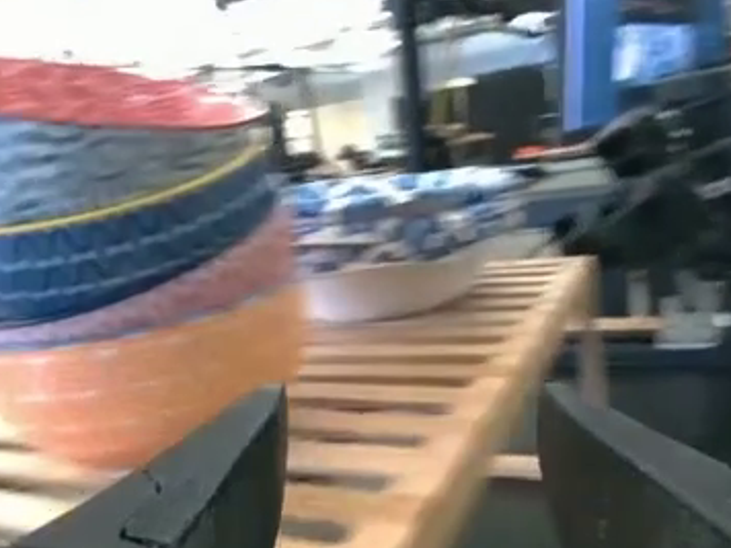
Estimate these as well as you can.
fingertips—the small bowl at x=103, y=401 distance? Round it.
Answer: 5 inches
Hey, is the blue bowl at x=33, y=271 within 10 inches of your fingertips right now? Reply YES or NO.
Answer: YES
